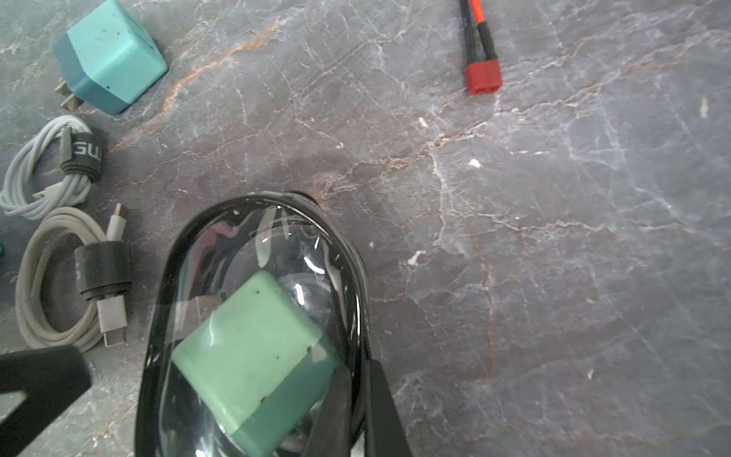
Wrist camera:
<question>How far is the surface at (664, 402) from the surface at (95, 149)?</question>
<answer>Roughly 284 millimeters.</answer>
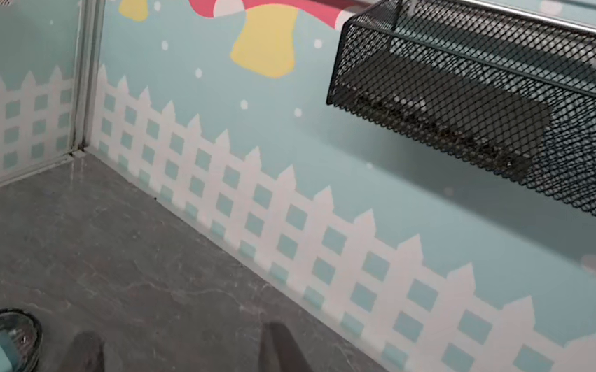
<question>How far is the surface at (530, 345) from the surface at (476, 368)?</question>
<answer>Roughly 70 millimeters.</answer>
